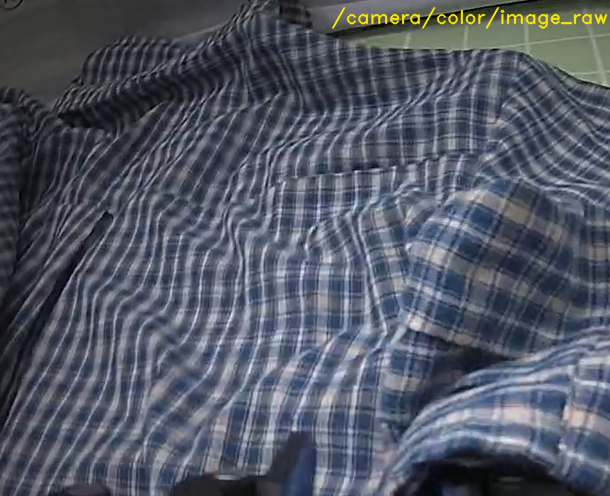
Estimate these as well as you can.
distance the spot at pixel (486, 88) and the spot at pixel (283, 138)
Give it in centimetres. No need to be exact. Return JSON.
{"answer_cm": 12}
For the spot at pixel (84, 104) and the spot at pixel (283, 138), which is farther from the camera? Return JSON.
{"answer": "spot at pixel (84, 104)"}
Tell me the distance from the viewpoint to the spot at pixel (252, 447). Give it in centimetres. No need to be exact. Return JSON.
{"answer_cm": 19}
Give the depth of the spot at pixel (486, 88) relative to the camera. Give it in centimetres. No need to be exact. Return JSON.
{"answer_cm": 28}
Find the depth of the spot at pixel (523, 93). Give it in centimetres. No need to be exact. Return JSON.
{"answer_cm": 27}
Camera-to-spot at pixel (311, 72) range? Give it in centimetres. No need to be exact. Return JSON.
{"answer_cm": 35}
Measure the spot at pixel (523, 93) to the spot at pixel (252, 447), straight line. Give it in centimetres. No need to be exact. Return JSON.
{"answer_cm": 18}
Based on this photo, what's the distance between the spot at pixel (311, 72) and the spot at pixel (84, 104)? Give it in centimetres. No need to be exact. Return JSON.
{"answer_cm": 17}
